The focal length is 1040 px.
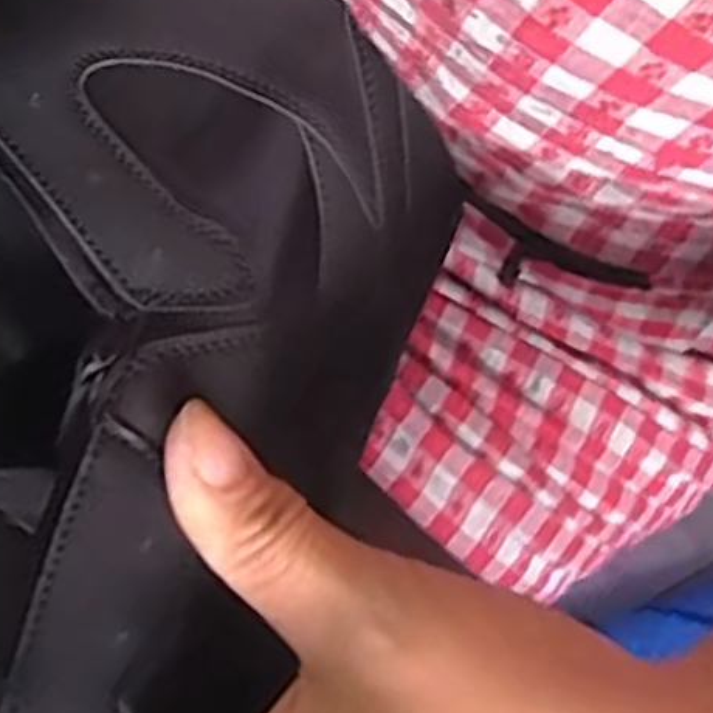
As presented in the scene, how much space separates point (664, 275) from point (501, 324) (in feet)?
0.233

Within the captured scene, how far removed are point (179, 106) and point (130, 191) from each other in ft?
0.090

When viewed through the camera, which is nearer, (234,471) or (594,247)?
(234,471)

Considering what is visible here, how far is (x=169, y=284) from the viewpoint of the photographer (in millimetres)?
239

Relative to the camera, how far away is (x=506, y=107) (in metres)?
0.220

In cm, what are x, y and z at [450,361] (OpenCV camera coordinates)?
(3.2, 0.0, 37.6)

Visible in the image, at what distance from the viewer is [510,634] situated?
0.210m

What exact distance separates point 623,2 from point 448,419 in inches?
8.85

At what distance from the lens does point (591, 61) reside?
182 millimetres

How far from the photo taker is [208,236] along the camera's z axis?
0.243 meters

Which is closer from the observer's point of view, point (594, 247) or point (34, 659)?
point (34, 659)

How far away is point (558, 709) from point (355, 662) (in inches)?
1.48

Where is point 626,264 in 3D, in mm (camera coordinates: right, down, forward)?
(80, -29, 320)

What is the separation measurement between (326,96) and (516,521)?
0.180m

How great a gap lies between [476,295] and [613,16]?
8.35 inches

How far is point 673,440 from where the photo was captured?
400 mm

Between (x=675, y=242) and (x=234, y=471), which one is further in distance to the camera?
(x=675, y=242)

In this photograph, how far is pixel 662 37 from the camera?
166 millimetres

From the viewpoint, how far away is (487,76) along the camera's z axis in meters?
0.211

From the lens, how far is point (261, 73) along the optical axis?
257 millimetres

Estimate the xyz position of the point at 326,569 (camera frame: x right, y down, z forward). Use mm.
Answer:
(-7, 41, 221)
